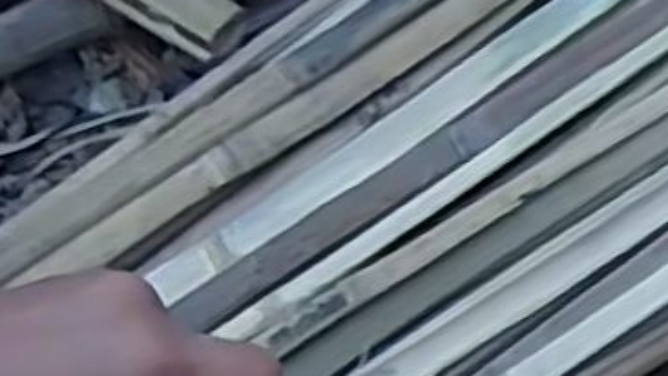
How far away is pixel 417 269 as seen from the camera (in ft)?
2.70

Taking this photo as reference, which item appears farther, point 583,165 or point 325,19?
point 325,19

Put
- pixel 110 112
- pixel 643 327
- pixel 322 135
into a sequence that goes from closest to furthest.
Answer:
pixel 643 327
pixel 322 135
pixel 110 112

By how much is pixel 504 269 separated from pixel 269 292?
6.42 inches

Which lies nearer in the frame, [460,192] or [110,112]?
[460,192]

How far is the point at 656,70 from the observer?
2.960 feet

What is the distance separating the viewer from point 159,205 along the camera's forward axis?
873 mm

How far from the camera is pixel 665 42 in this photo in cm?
91.8

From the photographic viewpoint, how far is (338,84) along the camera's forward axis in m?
0.92

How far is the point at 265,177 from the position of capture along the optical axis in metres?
0.89

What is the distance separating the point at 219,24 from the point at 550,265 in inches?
13.33

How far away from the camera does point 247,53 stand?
96.7 centimetres

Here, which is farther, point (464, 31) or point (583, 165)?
point (464, 31)

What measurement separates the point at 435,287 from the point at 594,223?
0.12 metres

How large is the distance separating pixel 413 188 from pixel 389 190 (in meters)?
0.02

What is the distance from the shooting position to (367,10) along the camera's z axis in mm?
954

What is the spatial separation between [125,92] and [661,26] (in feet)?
1.57

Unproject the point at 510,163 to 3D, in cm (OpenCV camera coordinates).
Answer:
(12.7, -1.8, 86.3)

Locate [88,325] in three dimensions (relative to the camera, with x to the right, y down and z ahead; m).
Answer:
(-0.069, 0.039, 0.349)

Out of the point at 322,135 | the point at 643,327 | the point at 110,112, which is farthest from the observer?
the point at 110,112

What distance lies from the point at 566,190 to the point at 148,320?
551 millimetres

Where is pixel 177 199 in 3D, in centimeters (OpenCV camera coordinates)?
(-11.1, 0.8, 87.5)

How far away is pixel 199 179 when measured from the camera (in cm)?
87.7
